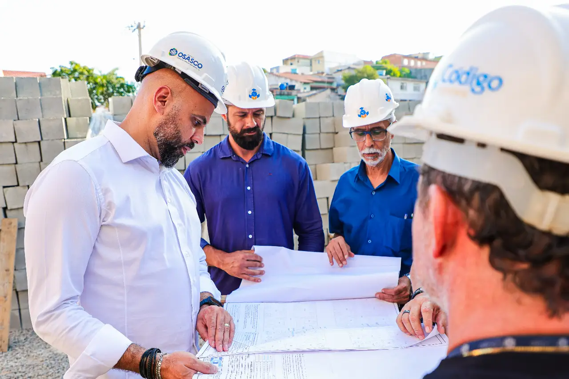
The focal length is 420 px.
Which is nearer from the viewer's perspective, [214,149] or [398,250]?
[398,250]

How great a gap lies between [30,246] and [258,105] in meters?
2.00

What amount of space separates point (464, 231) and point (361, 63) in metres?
53.2

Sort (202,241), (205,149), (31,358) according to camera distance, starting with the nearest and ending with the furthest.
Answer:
(202,241) → (31,358) → (205,149)

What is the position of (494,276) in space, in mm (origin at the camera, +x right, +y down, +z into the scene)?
(366, 152, 726)

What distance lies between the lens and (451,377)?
0.68m

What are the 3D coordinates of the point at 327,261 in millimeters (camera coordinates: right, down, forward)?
(238, 397, 2314)

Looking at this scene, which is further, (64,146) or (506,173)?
(64,146)

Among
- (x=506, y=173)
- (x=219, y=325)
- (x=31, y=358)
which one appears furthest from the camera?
(x=31, y=358)

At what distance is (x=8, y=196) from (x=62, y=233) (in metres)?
5.40

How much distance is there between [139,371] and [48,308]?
39cm

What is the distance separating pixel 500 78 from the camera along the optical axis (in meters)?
0.67

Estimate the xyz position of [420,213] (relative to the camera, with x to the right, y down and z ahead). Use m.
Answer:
(0.28, 0.05, 0.86)

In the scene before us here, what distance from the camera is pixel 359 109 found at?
114 inches

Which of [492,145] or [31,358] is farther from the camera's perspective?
[31,358]

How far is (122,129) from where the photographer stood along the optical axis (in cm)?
189

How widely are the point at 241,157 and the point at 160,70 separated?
1.32 metres

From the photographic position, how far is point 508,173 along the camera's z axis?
68 cm

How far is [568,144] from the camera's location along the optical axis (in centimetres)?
63

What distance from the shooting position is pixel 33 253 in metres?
1.48

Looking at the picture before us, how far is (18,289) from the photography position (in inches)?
234

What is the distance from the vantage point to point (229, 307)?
2031mm

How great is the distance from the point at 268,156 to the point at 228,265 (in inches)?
41.1
